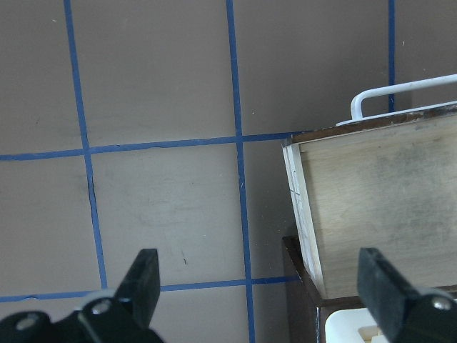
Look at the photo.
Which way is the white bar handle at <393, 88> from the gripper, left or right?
Going by the photo, right.

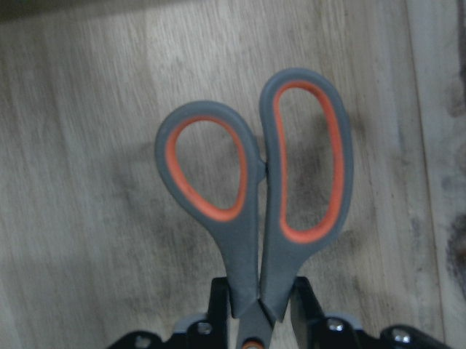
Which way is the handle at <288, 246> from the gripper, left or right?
Going by the photo, right.

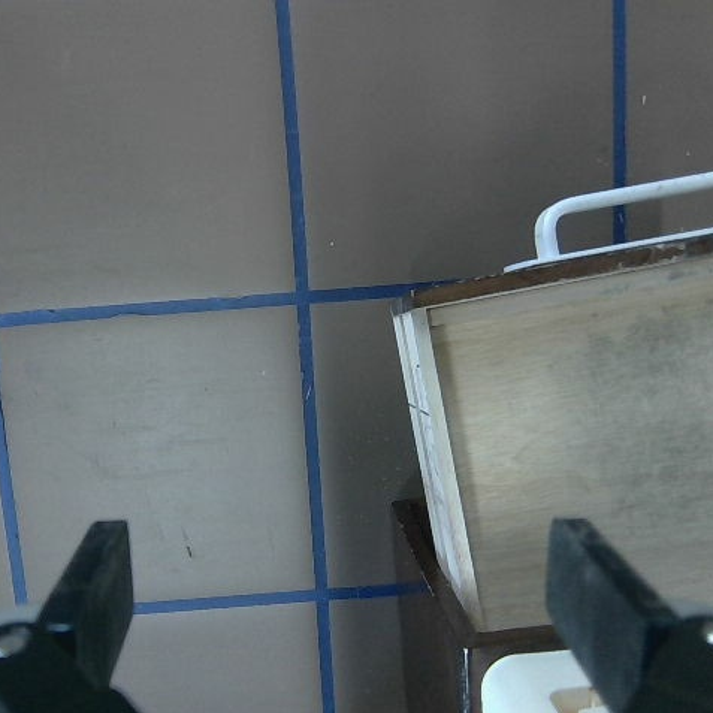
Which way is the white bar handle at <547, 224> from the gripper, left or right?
Going by the photo, right.

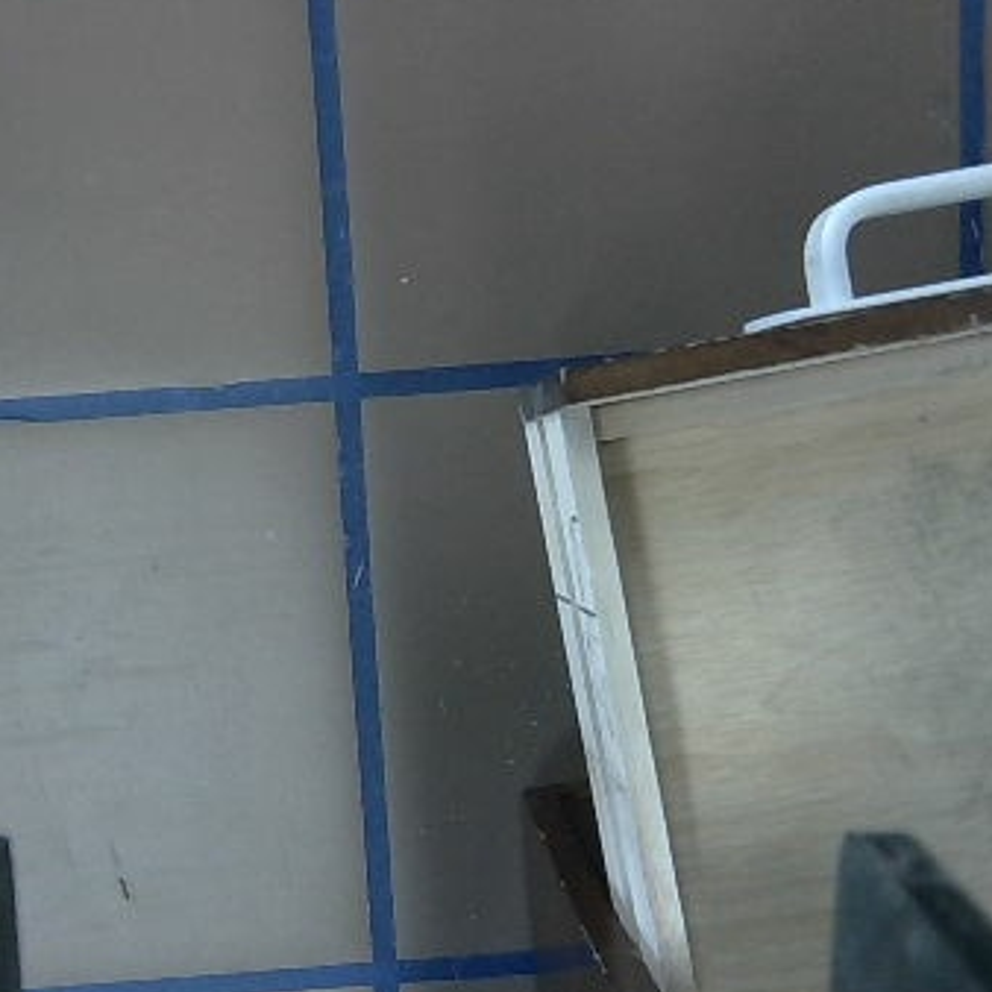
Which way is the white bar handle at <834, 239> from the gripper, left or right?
Going by the photo, right.

